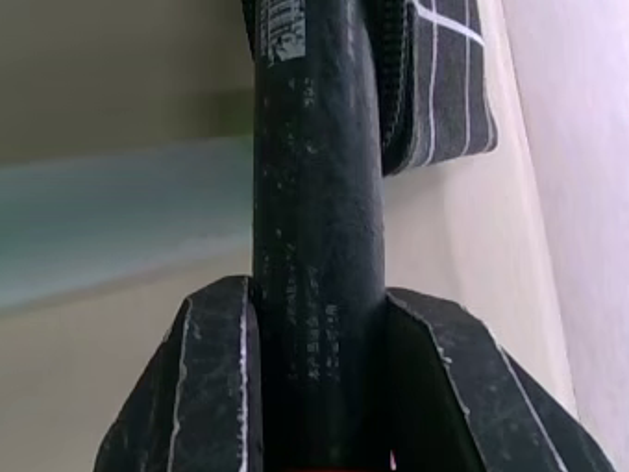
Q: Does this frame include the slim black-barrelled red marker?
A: Yes
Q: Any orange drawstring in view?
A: No
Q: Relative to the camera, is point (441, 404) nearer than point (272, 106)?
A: Yes
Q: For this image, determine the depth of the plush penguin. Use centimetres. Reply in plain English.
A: I can't answer that: there isn't a plush penguin in the photo.
